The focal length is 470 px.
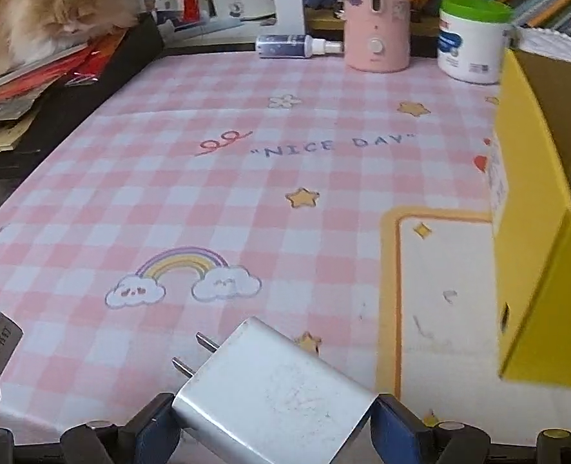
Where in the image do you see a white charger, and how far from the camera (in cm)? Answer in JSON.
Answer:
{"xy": [283, 415], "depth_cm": 11.9}

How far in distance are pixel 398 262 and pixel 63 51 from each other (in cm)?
53.7

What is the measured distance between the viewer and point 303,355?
13.1 centimetres

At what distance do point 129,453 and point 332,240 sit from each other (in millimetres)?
265

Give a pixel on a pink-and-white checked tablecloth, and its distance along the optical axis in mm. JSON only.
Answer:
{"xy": [187, 182], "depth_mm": 419}

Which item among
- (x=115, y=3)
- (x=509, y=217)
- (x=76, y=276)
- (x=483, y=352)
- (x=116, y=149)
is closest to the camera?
(x=483, y=352)

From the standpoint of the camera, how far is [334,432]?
11.6 centimetres

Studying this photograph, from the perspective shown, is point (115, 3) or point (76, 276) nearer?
point (76, 276)

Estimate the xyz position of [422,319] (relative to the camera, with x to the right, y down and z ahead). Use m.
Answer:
(0.084, 0.052, 0.283)

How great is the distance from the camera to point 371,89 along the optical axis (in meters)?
0.549

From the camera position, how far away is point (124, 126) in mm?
527

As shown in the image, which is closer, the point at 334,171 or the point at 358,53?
the point at 334,171

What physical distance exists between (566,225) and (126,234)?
31.0cm

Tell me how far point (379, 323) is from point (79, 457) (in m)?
0.230

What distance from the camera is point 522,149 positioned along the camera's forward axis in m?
0.265

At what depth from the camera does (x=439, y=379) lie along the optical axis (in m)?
0.250

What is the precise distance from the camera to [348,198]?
38.2cm

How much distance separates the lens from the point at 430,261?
32.1 cm

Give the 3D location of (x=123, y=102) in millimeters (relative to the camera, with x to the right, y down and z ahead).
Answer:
(-207, -172, 586)
